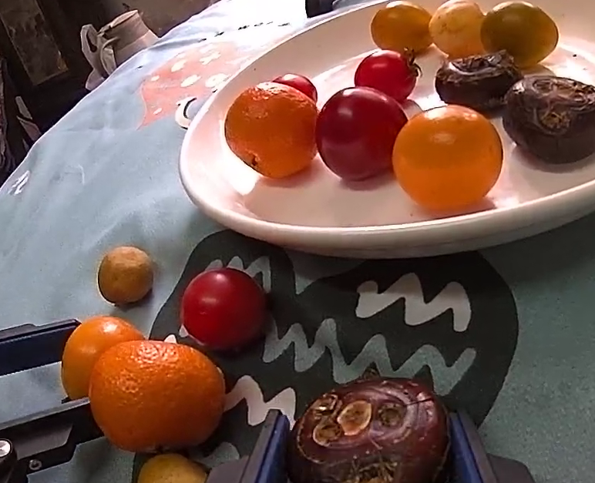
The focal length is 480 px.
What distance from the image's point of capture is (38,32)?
1.39 meters

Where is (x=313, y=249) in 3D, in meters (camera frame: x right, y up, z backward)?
(0.005, -0.002, -0.151)

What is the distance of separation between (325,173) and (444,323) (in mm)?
100

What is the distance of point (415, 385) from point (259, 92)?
0.486 feet

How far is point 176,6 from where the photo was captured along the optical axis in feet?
4.41

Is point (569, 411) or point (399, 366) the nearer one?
point (569, 411)

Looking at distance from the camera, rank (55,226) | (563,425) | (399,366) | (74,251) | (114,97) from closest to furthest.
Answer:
(563,425) < (399,366) < (74,251) < (55,226) < (114,97)

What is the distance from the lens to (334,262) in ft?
0.58

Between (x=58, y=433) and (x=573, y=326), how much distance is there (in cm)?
17.0

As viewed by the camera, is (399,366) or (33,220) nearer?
(399,366)

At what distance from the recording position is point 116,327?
0.552 ft

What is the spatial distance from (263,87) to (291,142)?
0.03 meters

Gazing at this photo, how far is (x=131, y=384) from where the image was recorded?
130 mm

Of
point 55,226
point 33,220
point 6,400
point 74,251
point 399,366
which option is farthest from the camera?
point 33,220

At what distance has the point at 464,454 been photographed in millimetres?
90

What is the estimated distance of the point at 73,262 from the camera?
0.26 meters

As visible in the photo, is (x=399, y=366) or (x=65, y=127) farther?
(x=65, y=127)

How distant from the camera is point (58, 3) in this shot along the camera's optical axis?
126.0cm

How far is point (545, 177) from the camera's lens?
0.531ft

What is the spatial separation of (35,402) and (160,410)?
11.3 centimetres

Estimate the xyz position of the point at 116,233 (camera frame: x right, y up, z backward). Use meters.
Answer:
(-0.104, 0.007, -0.258)

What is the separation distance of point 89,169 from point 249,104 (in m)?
0.19

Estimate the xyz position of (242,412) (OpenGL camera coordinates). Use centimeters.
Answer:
(-2.0, -5.7, -15.2)
